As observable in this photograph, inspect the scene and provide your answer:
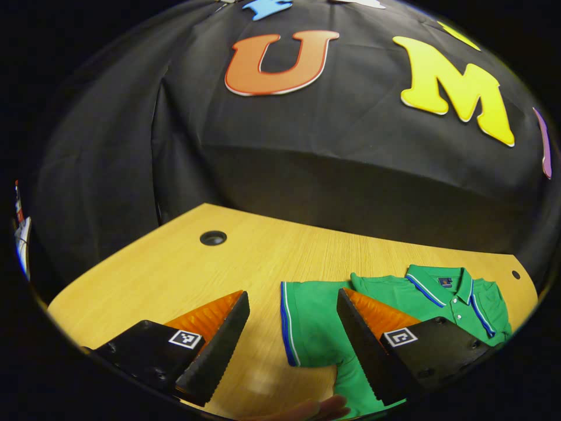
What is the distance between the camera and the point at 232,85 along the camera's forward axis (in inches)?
13.73

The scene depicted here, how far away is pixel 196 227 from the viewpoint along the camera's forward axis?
0.376m

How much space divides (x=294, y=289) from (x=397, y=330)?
17.9 cm

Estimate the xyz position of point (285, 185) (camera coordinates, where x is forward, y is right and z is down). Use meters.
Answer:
(0.409, 0.011, -0.062)

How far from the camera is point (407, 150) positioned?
287 mm

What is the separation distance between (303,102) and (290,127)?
6.9 cm

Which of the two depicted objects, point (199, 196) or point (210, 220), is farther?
point (199, 196)

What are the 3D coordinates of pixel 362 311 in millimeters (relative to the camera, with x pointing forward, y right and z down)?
(98, 53, 77)

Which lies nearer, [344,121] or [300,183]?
[344,121]

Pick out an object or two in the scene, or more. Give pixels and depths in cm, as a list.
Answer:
- wooden table (170, 274): 22.7 cm

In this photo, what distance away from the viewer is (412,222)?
0.346m

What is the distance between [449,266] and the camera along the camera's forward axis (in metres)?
0.259

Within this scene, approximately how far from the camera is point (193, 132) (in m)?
0.415

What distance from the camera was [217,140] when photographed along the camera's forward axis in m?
0.406

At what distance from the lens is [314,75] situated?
301 millimetres

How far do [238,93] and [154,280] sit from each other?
0.454m

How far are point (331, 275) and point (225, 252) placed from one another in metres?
0.178

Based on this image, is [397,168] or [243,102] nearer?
[397,168]
